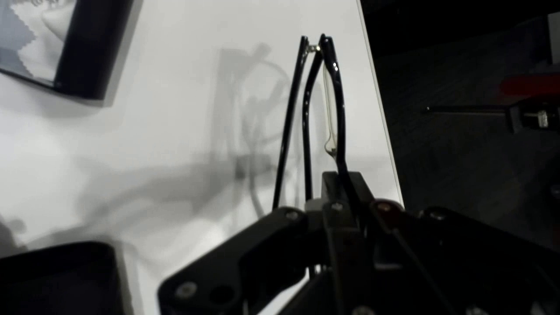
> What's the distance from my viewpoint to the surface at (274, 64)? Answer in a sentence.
I'd estimate 20.9 cm.
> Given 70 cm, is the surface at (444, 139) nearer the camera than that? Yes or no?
no
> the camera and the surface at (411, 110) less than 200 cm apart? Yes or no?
yes
